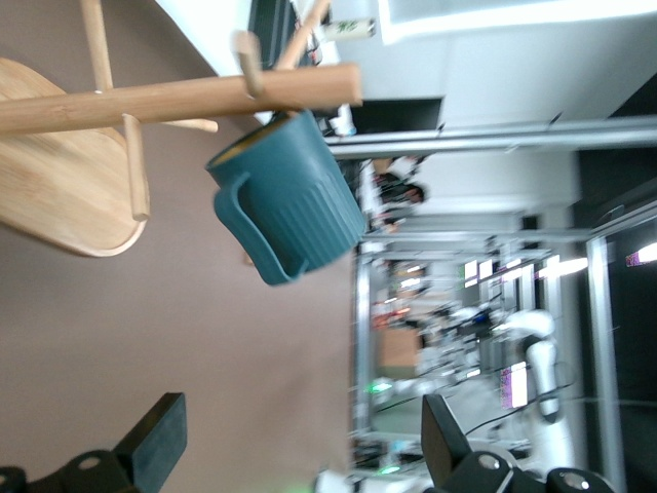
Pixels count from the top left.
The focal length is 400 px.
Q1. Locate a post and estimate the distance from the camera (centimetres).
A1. (175, 98), 25.3 centimetres

